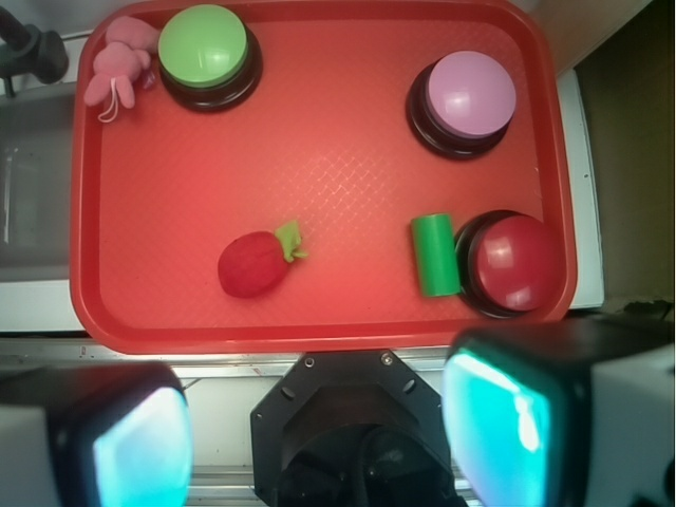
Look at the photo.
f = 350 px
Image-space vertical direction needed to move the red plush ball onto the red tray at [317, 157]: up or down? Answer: up
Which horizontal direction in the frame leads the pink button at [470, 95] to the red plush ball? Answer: left
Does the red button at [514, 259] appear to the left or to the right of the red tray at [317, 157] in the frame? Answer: right
